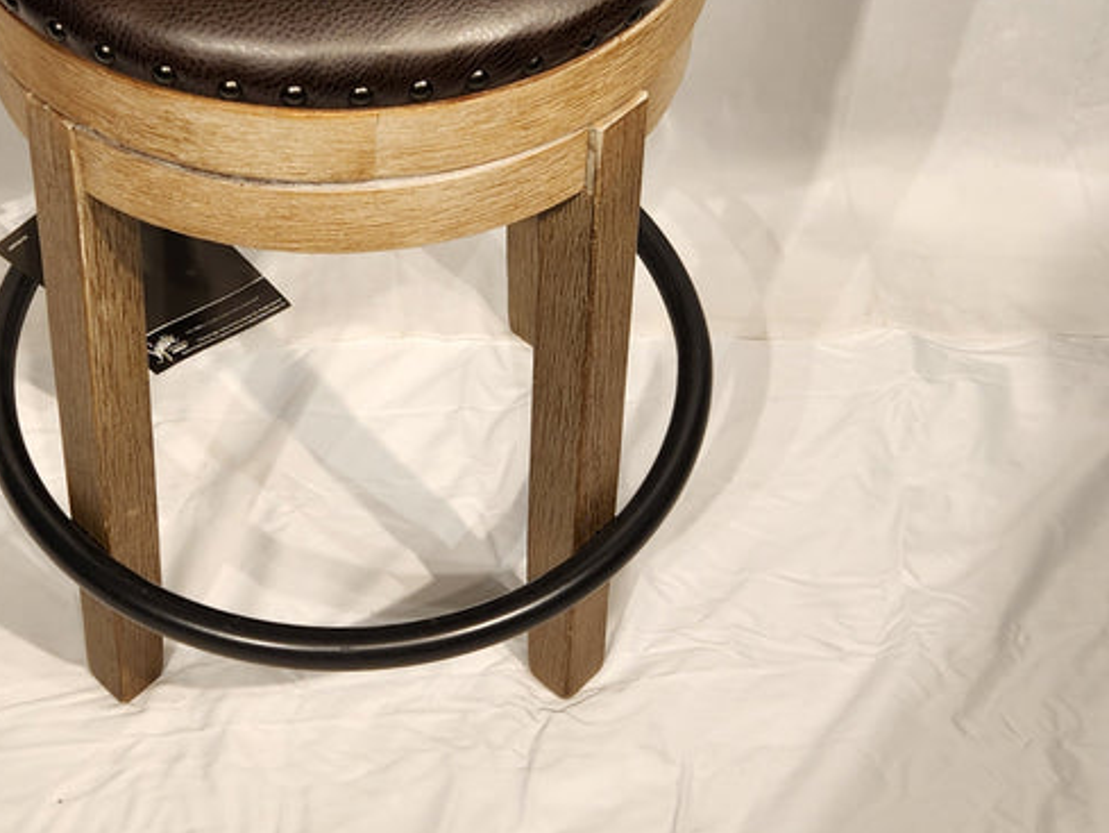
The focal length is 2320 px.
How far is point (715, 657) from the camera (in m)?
1.510
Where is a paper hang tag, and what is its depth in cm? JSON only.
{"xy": [178, 289], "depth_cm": 141.6}
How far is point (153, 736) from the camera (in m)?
1.459
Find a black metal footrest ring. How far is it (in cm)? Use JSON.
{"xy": [386, 636], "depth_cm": 126.7}
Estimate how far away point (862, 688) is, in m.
1.491
